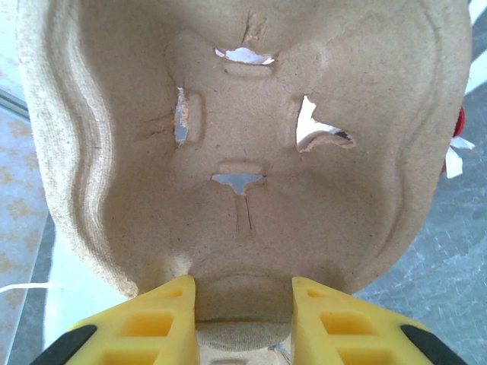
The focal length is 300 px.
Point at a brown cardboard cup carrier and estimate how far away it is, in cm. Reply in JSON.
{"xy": [337, 205], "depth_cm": 10.3}
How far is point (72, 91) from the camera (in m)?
0.067
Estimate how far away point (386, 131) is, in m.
0.085
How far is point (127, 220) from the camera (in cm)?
8.8
